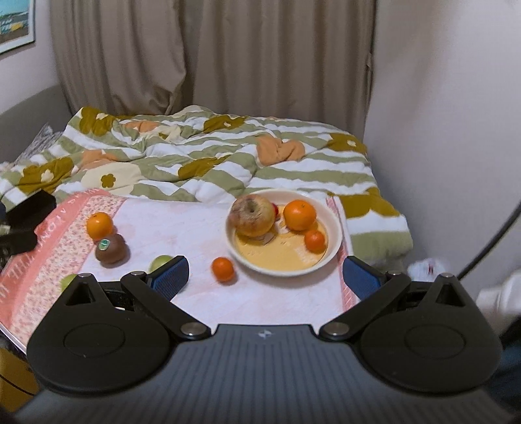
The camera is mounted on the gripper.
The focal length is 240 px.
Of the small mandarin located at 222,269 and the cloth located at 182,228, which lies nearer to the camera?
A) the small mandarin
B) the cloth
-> A)
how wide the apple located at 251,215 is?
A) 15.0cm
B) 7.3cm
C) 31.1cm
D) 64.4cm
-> B)
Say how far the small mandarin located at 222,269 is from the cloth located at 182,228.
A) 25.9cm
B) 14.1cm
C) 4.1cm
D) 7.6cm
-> B)
